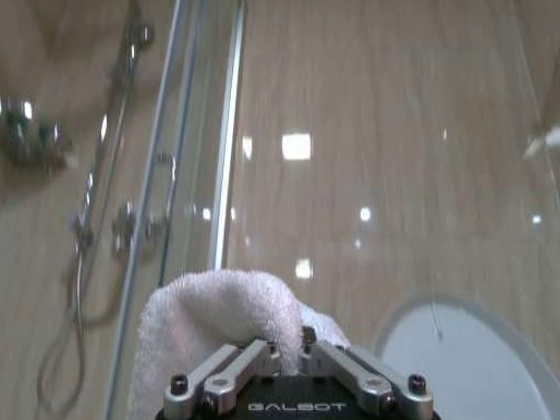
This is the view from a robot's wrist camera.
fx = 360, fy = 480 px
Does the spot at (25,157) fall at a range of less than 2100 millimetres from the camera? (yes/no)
Yes.
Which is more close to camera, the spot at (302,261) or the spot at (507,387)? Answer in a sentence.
Depth-wise, of the spot at (302,261) and the spot at (507,387), the nearer is the spot at (507,387).
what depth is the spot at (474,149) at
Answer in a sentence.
Along the camera's viewing axis, the spot at (474,149) is 1219 millimetres out.
